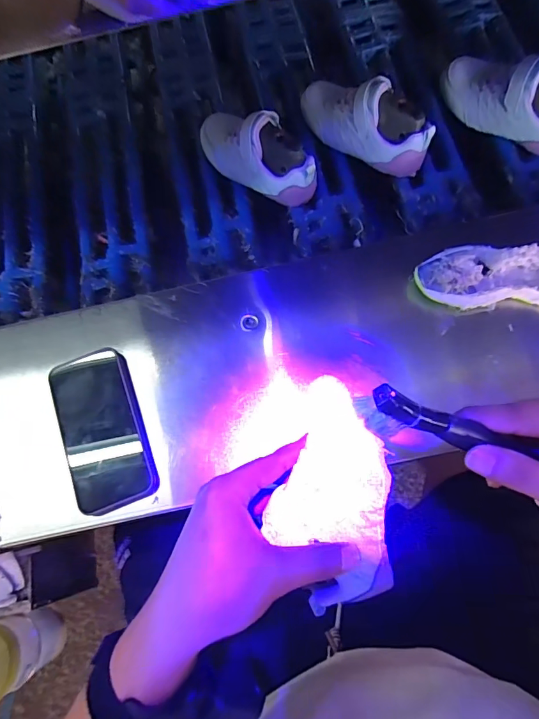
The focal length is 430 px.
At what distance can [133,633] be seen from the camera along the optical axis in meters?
0.258

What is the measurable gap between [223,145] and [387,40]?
32.4 cm

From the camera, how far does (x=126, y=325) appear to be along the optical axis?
1.617ft

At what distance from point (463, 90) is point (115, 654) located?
0.703 meters

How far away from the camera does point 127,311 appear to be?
1.630ft

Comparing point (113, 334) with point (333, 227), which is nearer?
point (113, 334)

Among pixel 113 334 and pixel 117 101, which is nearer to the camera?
pixel 113 334

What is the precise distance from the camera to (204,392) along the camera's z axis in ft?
1.538

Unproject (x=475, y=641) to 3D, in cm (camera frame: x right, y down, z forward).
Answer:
(23.3, 31.8, 48.7)

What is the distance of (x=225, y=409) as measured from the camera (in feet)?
1.511

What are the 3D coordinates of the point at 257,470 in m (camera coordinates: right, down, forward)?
(-0.008, 0.075, 0.294)

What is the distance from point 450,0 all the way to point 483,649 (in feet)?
2.941

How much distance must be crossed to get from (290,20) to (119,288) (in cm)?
50.2

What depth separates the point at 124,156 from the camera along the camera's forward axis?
624 millimetres

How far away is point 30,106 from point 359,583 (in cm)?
80.3

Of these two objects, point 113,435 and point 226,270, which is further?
point 226,270

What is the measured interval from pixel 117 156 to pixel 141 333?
1.003ft

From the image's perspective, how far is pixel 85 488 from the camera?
0.428 metres

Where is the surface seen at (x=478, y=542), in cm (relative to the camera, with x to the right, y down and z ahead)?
(26.1, 22.9, 53.9)

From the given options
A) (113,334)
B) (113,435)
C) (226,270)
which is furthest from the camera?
(226,270)

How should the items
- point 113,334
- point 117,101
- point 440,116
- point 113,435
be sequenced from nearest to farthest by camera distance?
point 113,435 → point 113,334 → point 440,116 → point 117,101

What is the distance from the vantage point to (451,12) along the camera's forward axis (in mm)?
655

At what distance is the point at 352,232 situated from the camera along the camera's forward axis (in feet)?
1.815
